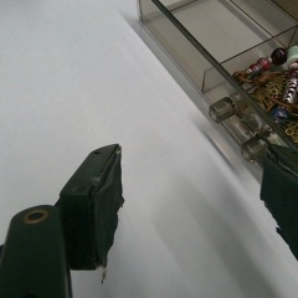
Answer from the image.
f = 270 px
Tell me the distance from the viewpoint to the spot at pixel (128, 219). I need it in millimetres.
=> I'd say 127 millimetres.
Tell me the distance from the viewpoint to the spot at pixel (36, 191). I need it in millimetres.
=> I'd say 137 millimetres.
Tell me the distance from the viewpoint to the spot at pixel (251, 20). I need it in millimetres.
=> I'd say 184 millimetres.
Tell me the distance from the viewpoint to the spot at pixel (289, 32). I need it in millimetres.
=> I'd say 175 millimetres.
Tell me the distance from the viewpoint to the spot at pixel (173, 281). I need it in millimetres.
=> I'd say 113 millimetres.
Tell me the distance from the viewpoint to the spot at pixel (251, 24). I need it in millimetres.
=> I'd say 182 millimetres.
